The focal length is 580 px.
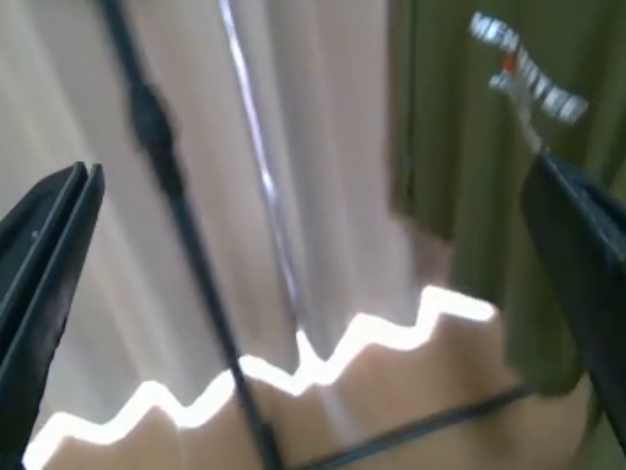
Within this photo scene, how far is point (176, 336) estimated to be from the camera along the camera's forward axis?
0.953 m

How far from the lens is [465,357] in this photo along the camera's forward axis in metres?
1.118

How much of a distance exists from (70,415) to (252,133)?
62.3 cm

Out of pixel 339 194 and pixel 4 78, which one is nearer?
pixel 4 78

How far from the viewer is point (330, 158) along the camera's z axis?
79.4 centimetres

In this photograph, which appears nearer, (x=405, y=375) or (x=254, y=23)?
(x=254, y=23)

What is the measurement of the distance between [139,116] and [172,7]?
0.219m

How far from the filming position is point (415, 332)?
1.154 m

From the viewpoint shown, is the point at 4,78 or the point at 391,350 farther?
the point at 391,350

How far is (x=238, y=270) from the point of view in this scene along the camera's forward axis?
2.882ft

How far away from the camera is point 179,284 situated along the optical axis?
88.6cm

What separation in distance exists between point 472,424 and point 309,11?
2.477ft

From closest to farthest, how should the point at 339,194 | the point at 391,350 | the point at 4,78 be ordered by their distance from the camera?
the point at 4,78, the point at 339,194, the point at 391,350

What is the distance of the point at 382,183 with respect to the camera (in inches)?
33.79

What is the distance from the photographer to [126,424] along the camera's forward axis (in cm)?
105.5

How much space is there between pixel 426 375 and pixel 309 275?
0.331 metres

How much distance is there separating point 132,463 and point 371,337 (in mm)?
493

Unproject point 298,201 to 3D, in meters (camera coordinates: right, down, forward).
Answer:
(-0.022, -0.049, 0.825)

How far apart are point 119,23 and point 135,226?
0.435 meters

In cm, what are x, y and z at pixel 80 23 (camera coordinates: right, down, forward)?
(-24.2, -22.1, 57.6)

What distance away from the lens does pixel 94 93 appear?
63.1cm

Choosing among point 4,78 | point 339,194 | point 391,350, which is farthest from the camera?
point 391,350

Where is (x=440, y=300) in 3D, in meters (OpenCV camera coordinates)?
(0.235, 0.120, 1.108)
